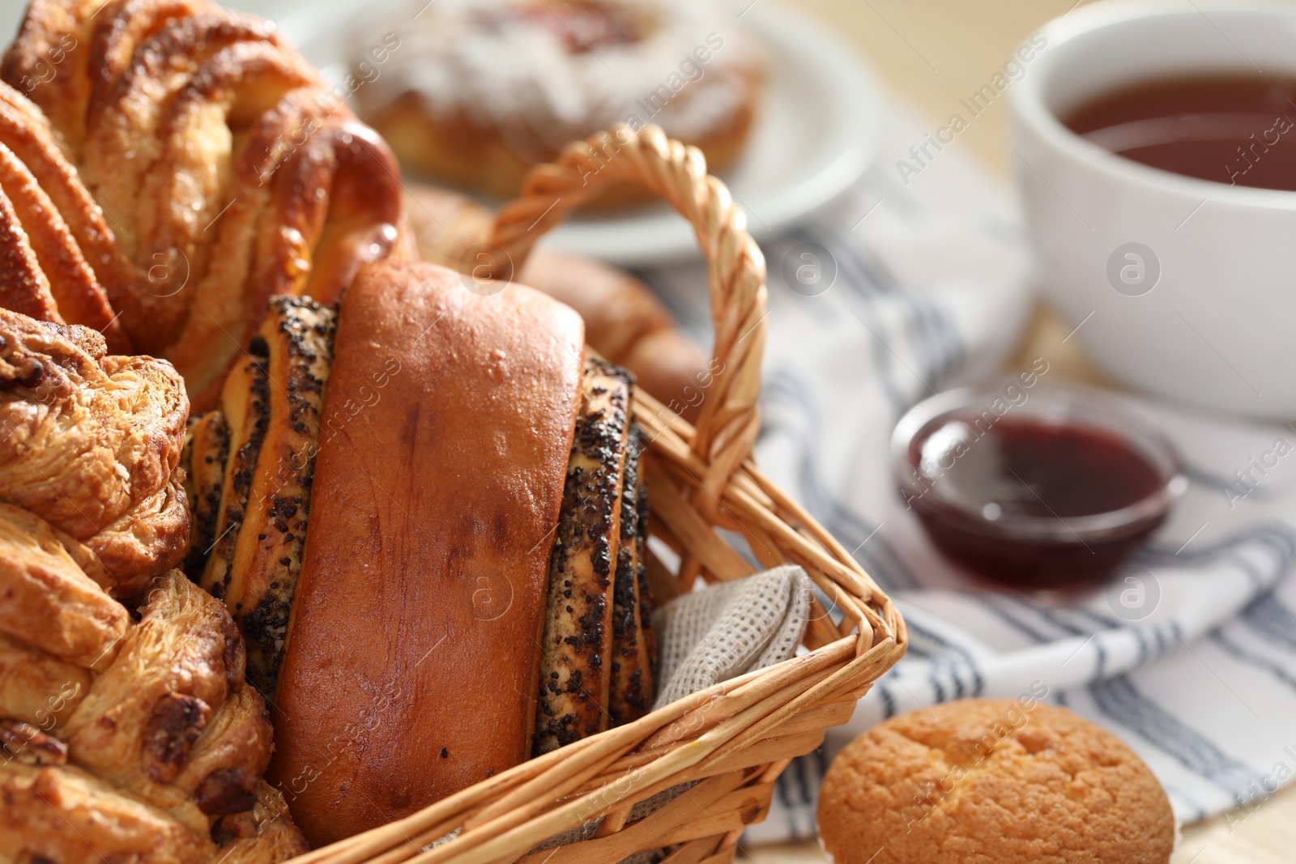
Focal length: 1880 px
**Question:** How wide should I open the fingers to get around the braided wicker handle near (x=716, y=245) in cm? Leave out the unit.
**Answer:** 7.0

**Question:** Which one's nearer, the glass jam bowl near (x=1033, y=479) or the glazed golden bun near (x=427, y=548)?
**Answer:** glazed golden bun

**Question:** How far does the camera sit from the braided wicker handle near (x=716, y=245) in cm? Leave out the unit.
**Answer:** 39.0

